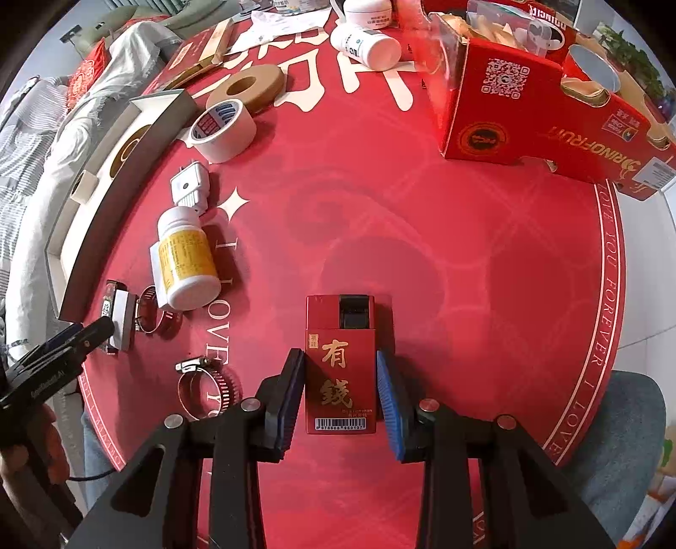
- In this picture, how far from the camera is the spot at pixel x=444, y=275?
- around 5.3 in
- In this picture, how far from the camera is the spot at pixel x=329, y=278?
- around 5.7 in
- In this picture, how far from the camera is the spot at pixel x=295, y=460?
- around 5.0 in
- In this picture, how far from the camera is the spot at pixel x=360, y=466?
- around 4.8 in
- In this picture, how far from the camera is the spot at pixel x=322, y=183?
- around 6.2 in
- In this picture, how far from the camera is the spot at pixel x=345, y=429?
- around 4.2 in
